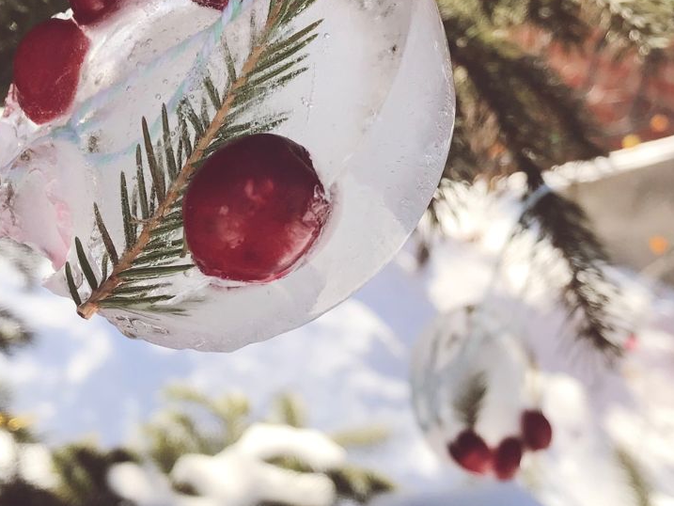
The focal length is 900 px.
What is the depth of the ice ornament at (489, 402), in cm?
31.7
